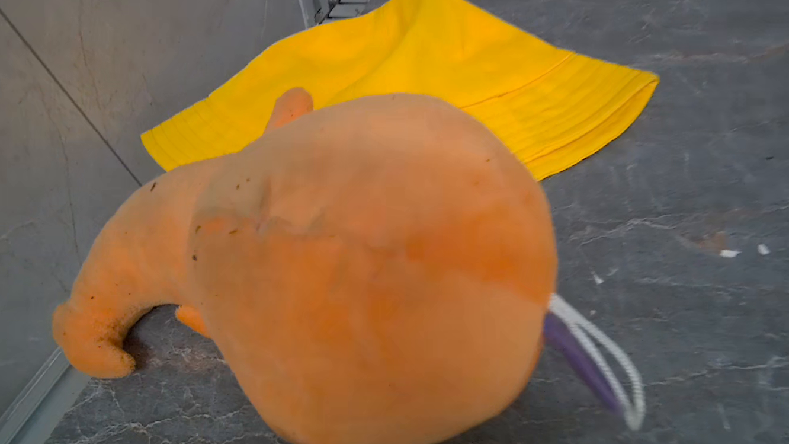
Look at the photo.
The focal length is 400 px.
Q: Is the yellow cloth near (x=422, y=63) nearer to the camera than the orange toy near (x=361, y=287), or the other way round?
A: orange toy
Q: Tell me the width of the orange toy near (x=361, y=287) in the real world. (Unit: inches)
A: 3.8
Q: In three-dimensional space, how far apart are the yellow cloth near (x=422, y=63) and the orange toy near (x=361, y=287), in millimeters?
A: 194
